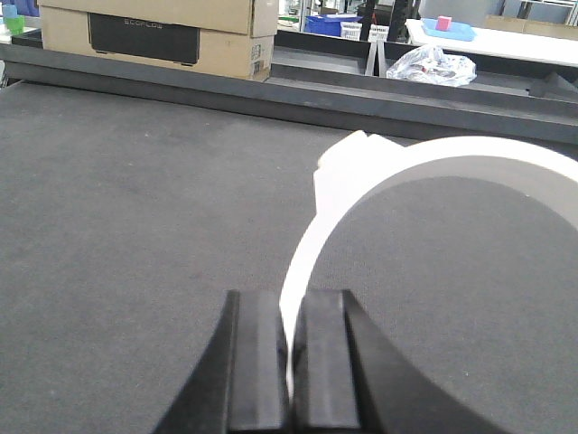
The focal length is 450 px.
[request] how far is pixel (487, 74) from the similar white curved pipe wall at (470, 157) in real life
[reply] around 1.969 m
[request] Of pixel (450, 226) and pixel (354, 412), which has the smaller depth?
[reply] pixel (354, 412)
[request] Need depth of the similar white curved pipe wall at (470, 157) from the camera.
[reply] around 0.143 m
